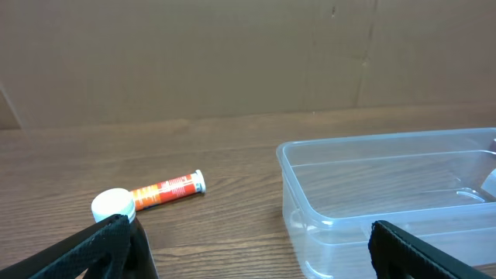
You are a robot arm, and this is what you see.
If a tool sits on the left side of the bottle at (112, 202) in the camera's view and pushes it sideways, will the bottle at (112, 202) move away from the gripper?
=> No
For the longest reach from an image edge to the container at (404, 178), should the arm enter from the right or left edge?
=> Left
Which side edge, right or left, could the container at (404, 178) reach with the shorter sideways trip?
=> Right
